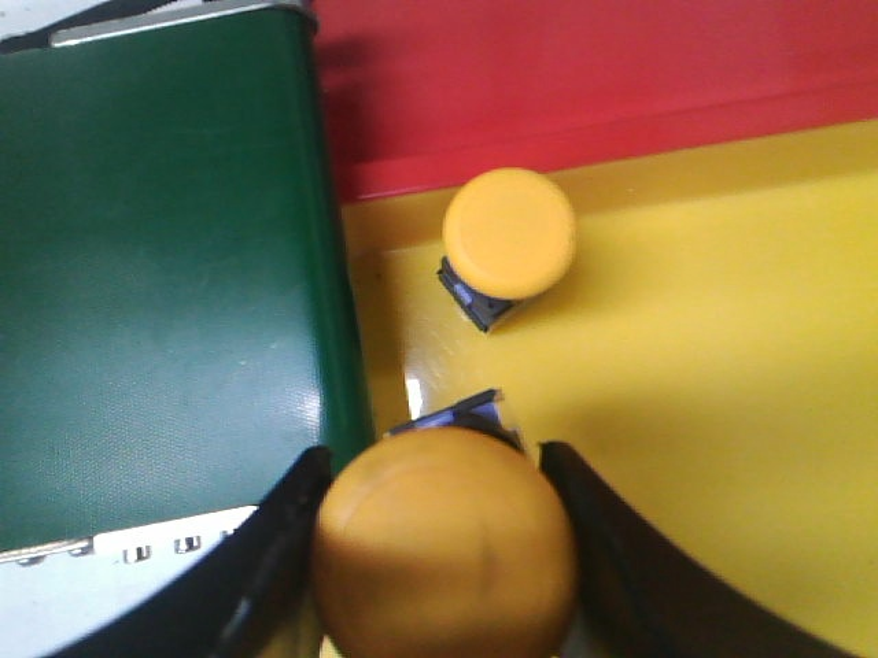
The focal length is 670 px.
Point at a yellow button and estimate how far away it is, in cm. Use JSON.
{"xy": [511, 220], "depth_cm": 18.9}
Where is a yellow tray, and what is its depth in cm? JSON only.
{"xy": [700, 355], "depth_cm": 25.6}
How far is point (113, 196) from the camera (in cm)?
20.4
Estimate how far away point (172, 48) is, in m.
0.21
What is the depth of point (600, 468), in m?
0.25
